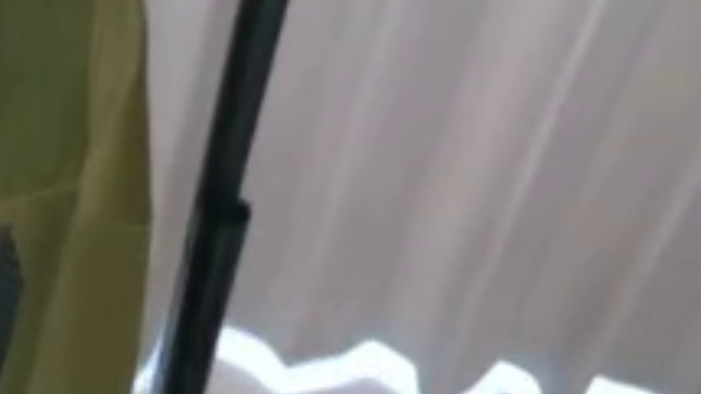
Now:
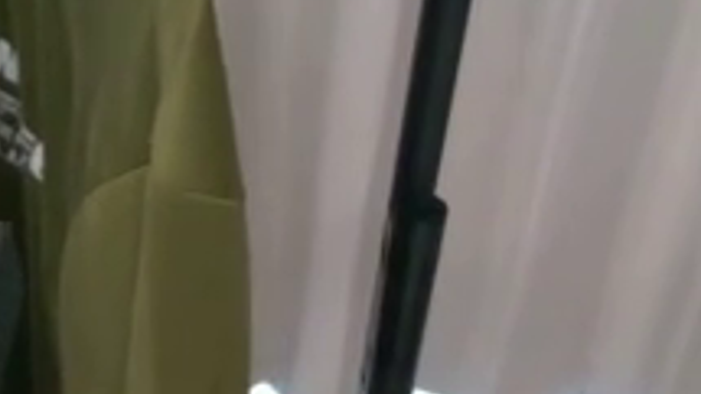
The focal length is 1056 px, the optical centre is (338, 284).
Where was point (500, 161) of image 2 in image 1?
[316, 111]
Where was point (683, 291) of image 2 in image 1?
[481, 247]
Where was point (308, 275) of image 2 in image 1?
hidden
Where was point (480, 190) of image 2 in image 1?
[295, 138]
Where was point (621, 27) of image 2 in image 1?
out of view
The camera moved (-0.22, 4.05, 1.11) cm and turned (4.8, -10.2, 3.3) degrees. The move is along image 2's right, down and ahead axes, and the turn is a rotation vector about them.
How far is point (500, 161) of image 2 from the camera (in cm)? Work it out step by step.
Same point in image 1: (316, 111)
Lens distortion: small
Corrected for the turn = (316, 111) rotated by (-4.8, 10.2, -3.3) degrees = (497, 196)
Parallax in y = 196 - 161 = 35 px
Pixels from centre = 196 - 284 = -88 px
Depth = (focal length × move down - pixels from centre × move ahead) / parallax = (1056 × 4.05 - (-88) × 1.11) / 35 = (4276.8 - (-97.68)) / 35 = 4374.48 / 35 = 125.0 cm
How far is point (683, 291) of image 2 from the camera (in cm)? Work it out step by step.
Same point in image 1: (481, 247)
Lens distortion: small
Corrected for the turn = (481, 247) rotated by (-4.8, 10.2, -3.3) degrees = (679, 322)
Parallax in y = 322 - 291 = 31 px
Pixels from centre = 322 - 284 = 38 px
Depth = (focal length × move down - pixels from centre × move ahead) / parallax = (1056 × 4.05 - 38 × 1.11) / 31 = (4276.8 - 42.18) / 31 = 4234.62 / 31 = 136.6 cm
